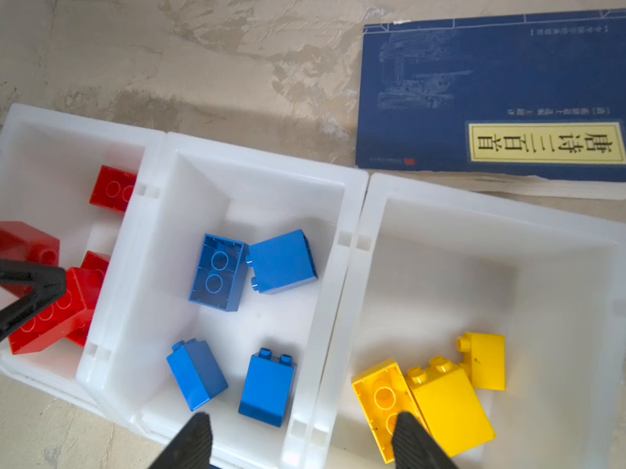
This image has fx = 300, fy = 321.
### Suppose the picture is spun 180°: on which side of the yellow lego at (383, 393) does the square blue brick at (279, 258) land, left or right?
right

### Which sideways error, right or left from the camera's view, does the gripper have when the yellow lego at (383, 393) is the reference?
left

